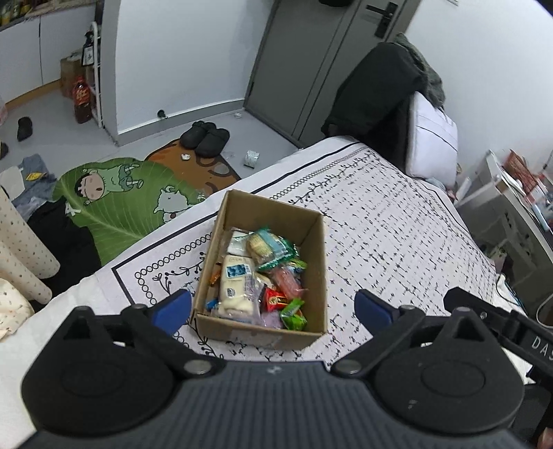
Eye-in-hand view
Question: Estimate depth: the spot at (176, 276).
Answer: 37 cm

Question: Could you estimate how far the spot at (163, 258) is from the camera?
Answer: 38 cm

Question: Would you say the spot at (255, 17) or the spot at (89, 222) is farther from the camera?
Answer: The spot at (255, 17)

